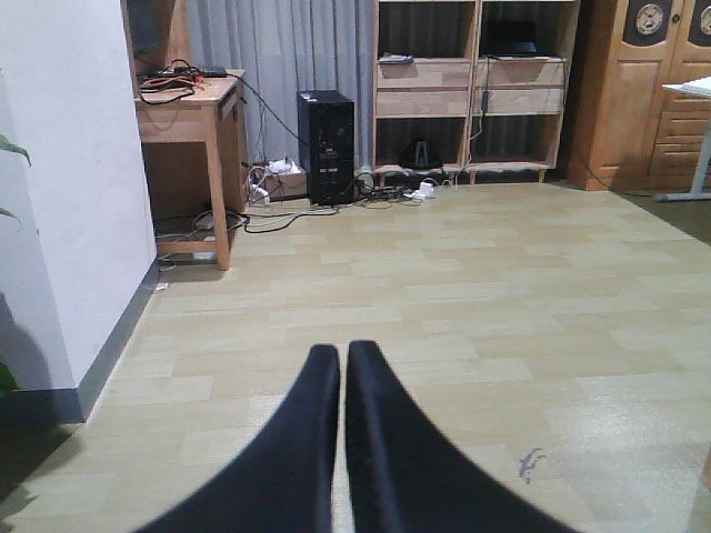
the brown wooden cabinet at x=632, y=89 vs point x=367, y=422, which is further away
the brown wooden cabinet at x=632, y=89
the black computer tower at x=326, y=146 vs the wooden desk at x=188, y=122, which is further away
the black computer tower
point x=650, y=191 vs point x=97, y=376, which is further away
point x=650, y=191
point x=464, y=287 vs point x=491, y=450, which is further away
point x=464, y=287
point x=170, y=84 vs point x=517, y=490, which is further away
point x=170, y=84
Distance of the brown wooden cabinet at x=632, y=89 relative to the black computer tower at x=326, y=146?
5.9 feet
